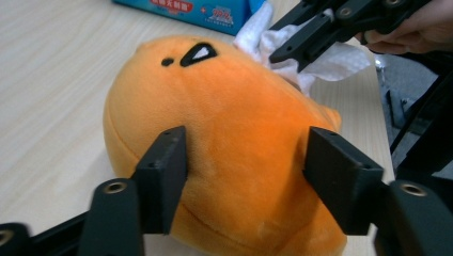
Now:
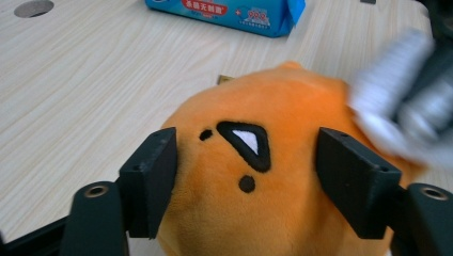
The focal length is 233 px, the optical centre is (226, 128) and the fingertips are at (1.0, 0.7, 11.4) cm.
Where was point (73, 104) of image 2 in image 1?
[27, 90]
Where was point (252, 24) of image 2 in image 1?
[217, 21]
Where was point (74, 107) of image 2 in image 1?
[28, 93]
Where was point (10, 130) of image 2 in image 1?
out of view
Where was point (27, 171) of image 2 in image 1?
out of view
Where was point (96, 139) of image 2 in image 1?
[55, 126]
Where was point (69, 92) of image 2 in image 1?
[23, 78]
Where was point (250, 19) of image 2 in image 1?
[215, 17]
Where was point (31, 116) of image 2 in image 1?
out of view
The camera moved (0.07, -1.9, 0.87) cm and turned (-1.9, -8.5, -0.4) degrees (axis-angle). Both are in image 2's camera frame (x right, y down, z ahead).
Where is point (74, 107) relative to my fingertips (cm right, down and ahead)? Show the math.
In image 1: (28, 93)
Lens distortion: small
Corrected for the turn = (28, 93) rotated by (1.9, 8.5, 0.4) degrees = (81, 88)
Shift in y = 88 − 107 = -19 px
Pixels from centre = 88 − 128 = -40 px
Depth = (focal length × move down − pixels from centre × move ahead) ÷ shift = (233 × (-1.9) − (-40) × 0.87) ÷ (-19) = (-442.7 − (-34.8)) ÷ (-19) = -407.9 ÷ (-19) = 21.5 cm
Right of the camera ≈ -14.2 cm
Down from the camera ≈ -2.0 cm
Offset = (right, down, depth) − fingertips = (-14.2, -2.0, 21.5) − (1.0, 0.7, 11.4) = (-15.2, -2.7, 10.1) cm
Between the fingers? no
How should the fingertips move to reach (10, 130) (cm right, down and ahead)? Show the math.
In image 1: out of view, so can't triangulate
Estimated depth ≈ 20.7 cm
Right of the camera ≈ -19.5 cm
Down from the camera ≈ 0.2 cm
Offset = (right, down, depth) − fingertips = (-19.5, 0.2, 20.7) − (1.0, 0.7, 11.4) = (-20.5, -0.5, 9.3) cm
Between the fingers? no
